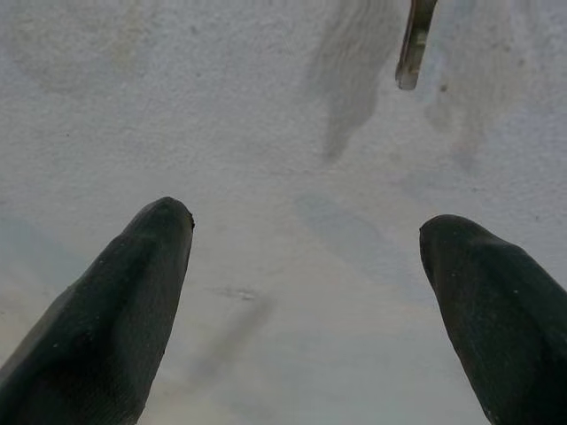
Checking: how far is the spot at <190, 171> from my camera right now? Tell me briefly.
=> The estimated depth of the spot at <190, 171> from the camera is 18.9 cm.
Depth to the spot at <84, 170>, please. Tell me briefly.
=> The spot at <84, 170> sits 20.5 cm from the camera.
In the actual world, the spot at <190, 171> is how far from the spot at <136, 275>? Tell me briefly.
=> The distance separating the spot at <190, 171> and the spot at <136, 275> is roughly 12.8 cm.
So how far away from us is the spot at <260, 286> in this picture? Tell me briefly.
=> The spot at <260, 286> sits 25.7 cm from the camera.
